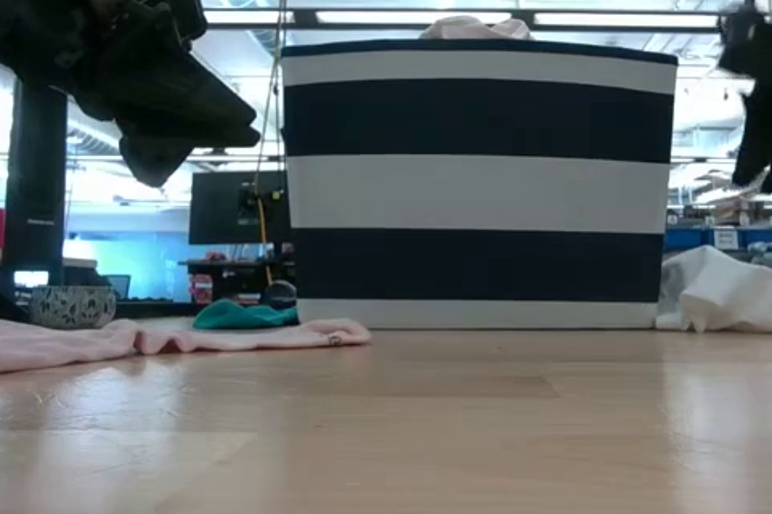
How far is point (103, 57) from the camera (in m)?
0.281
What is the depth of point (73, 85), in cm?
31.3
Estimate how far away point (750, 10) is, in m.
0.420
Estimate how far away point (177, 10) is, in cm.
35.9
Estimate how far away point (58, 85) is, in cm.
31.9
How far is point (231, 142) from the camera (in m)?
0.342
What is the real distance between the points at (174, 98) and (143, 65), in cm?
2.9
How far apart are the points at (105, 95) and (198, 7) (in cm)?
8.9
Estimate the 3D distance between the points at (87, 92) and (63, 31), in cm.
6.3
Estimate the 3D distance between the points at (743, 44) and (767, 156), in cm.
9.1
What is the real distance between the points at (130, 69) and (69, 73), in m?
0.039
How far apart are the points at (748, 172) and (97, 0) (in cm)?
45.4
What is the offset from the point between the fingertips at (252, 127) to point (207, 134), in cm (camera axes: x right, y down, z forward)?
-3.1, 0.3, 0.5
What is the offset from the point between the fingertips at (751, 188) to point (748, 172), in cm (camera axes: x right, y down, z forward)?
-1.7, -1.0, -2.7
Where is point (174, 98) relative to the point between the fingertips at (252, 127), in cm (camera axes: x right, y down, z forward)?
-3.3, -1.0, -3.2
